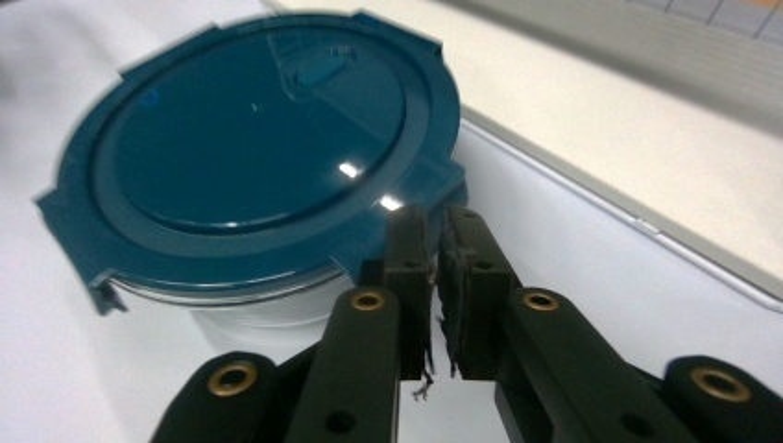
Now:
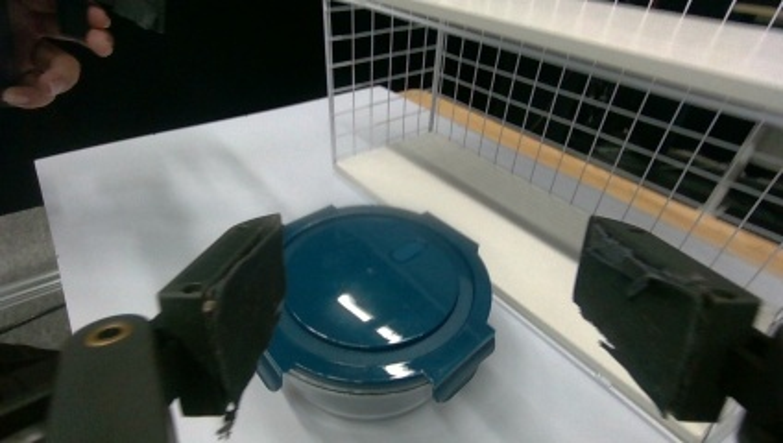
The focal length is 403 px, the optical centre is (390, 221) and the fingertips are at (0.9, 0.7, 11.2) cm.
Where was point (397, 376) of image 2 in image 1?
[286, 269]
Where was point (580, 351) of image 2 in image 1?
[614, 192]
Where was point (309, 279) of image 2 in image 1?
[156, 134]
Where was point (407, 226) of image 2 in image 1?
[324, 33]
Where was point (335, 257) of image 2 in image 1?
[203, 96]
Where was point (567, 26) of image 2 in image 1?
out of view
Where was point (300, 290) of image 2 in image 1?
[138, 153]
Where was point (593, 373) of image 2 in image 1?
[632, 219]
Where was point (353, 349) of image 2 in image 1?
[216, 232]
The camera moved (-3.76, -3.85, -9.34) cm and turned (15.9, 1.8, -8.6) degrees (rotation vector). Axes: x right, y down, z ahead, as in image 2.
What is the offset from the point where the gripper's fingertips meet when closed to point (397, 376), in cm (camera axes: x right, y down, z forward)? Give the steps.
In image 1: (286, 269)
Lens distortion: small
Corrected for the turn = (286, 269) rotated by (-15.9, -1.8, 8.6) degrees = (249, 371)
Disparity in x = 249 - 397 = -148 px
Pixels from centre = 249 - 390 = -141 px
Depth = (focal length · move right - pixels from centre · move ahead) / disparity = (403 · (-3.76) - (-141) · (-9.34)) / (-148) = (-1515.28 - 1316.94) / (-148) = -2832.22 / (-148) = 19.1 cm
Right of the camera = (x - centre x) · depth / focal length = (397 - 390) · 19.1 / 403 = 0.3 cm
Down from the camera = (y - centre y) · depth / focal length = (376 - 221) · 19.1 / 403 = 7.3 cm
From the fingertips = (right, down, depth) - fingertips = (0.3, 7.3, 19.1) - (0.9, 0.7, 11.2) = (-0.6, 6.6, 7.9) cm
If I closed now, would that point be between the fingertips? no
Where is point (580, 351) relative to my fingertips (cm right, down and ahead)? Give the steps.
In image 1: (614, 192)
Lens distortion: small, but the parallax is too slight for a reliable depth
Depth by eye ≈ 27.9 cm
Right of the camera ≈ 13.3 cm
Down from the camera ≈ 9.1 cm
From the fingertips = (right, down, depth) - fingertips = (13.3, 9.1, 27.9) - (0.9, 0.7, 11.2) = (12.4, 8.4, 16.7) cm
If I closed now, would that point be between the fingertips? no
